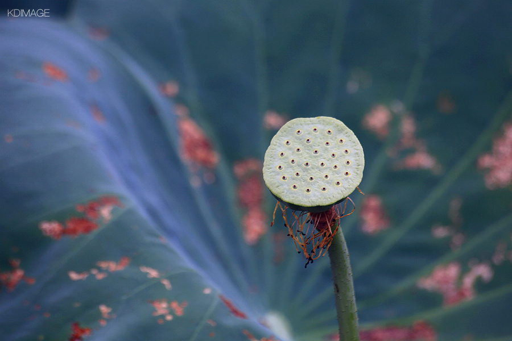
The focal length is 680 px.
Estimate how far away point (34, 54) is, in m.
0.679
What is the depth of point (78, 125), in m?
0.625
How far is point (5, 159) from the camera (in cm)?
60.2
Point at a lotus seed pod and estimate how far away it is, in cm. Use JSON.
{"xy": [313, 163], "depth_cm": 50.3}
